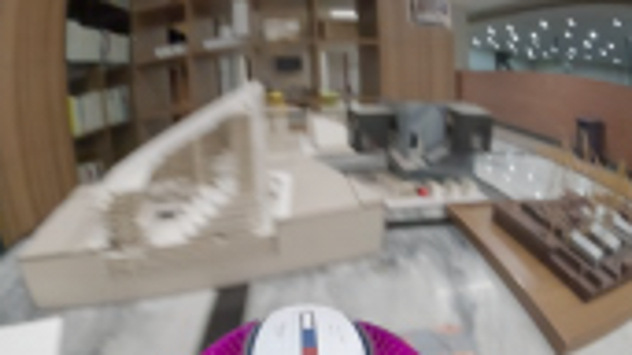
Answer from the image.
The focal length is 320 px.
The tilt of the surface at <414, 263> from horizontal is 0°.
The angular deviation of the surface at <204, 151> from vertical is 5°.
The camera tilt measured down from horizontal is 17°.
